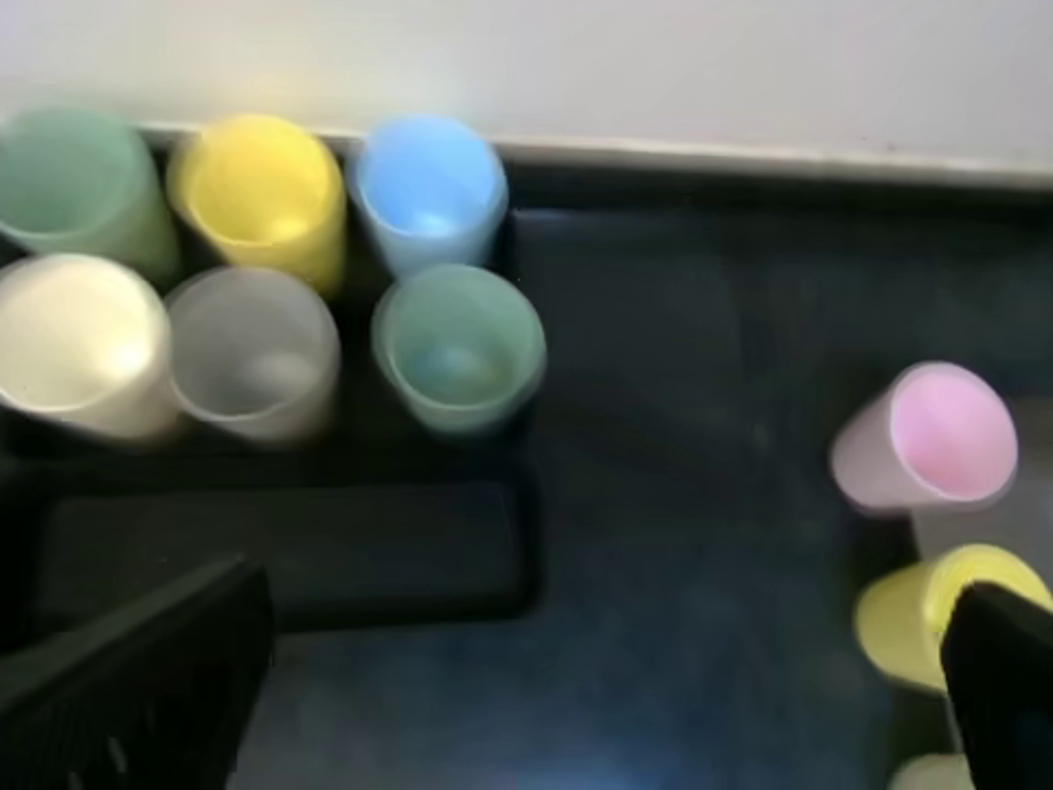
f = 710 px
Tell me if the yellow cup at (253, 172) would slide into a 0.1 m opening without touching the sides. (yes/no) Yes
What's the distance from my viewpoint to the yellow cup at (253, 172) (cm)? 35.4 cm
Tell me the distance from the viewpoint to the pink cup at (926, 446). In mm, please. 401 mm
